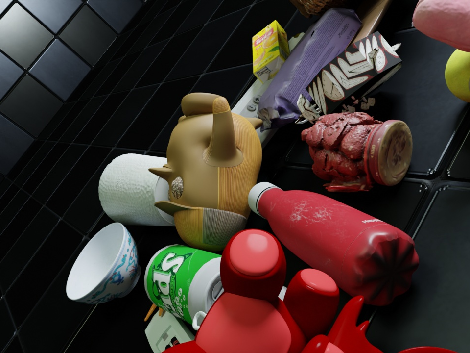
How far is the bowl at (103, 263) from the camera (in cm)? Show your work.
Edge pixels: (104, 227), (104, 302)
Physical span parallel to the image plane ≈ 12.8 cm
Apparent span = 302 − 227 = 75 px
Focal length ≈ 450 px
Depth = focal length × physical span / apparent span = 450 × 12.8 / 75 = 76.8 cm
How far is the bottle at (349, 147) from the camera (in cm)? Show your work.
Edge pixels: (302, 140), (412, 140)
Physical span parallel to the image plane ≈ 12.6 cm
Apparent span = 412 − 302 = 110 px
Depth = focal length × physical span / apparent span = 450 × 12.6 / 110 = 51.5 cm
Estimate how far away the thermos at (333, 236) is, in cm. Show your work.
Edge pixels: (248, 199), (411, 281)
Physical span parallel to the image plane ≈ 19.9 cm
Apparent span = √((411 − 248)² + (281 − 199)²) = 182 px
Depth = focal length × physical span / apparent span = 450 × 19.9 / 182 = 49.2 cm
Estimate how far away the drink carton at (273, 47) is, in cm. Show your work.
Edge pixels: (271, 22), (271, 78)
Physical span parallel to the image plane ≈ 10.1 cm
Apparent span = 78 − 22 = 56 px
Depth = focal length × physical span / apparent span = 450 × 10.1 / 56 = 81.2 cm
